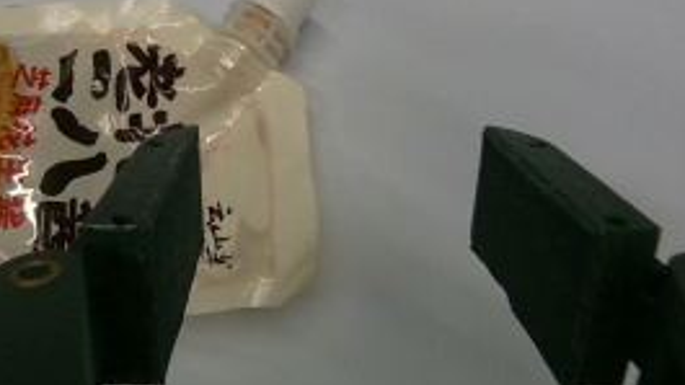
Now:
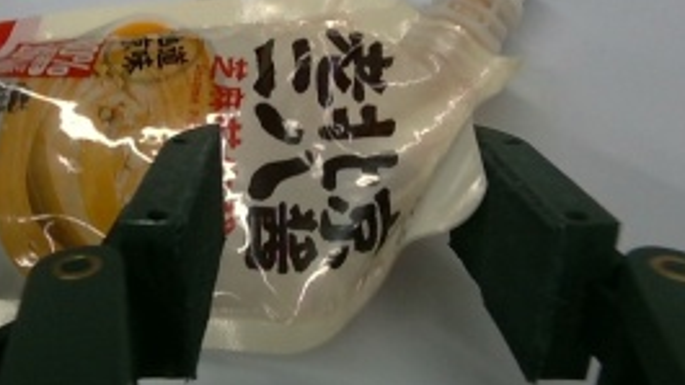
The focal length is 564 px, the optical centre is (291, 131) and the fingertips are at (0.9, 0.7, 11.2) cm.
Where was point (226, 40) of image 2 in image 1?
[31, 48]
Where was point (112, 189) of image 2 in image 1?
out of view
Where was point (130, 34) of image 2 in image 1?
out of view
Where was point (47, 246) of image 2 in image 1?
out of view
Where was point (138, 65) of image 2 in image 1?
out of view
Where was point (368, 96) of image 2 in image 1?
[160, 103]
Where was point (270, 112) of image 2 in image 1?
[66, 116]
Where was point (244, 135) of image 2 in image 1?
[39, 137]
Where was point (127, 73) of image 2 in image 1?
out of view
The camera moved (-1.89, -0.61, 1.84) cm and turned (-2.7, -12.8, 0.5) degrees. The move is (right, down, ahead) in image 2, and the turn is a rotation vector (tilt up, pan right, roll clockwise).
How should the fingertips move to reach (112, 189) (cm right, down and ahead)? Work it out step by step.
Match in image 1: out of view, so can't triangulate
Depth by eye ≈ 12.2 cm
Right of the camera = (x - centre x) * depth / focal length = (112 - 291) * 12.2 / 564 = -3.9 cm
Down from the camera = (y - centre y) * depth / focal length = (189 - 131) * 12.2 / 564 = 1.3 cm
Offset = (right, down, depth) - fingertips = (-3.9, 1.3, 12.2) - (0.9, 0.7, 11.2) = (-4.8, 0.6, 1.0) cm
Would the fingertips close on that exact spot? maybe
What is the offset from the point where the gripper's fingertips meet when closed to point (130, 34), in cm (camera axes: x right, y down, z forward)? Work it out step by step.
Match in image 1: out of view, so can't triangulate
Depth by eye ≈ 14.4 cm
Right of the camera = (x - centre x) * depth / focal length = (130 - 291) * 14.4 / 564 = -4.1 cm
Down from the camera = (y - centre y) * depth / focal length = (34 - 131) * 14.4 / 564 = -2.5 cm
Offset = (right, down, depth) - fingertips = (-4.1, -2.5, 14.4) - (0.9, 0.7, 11.2) = (-5.0, -3.2, 3.2) cm
Would the fingertips close on that exact spot? no
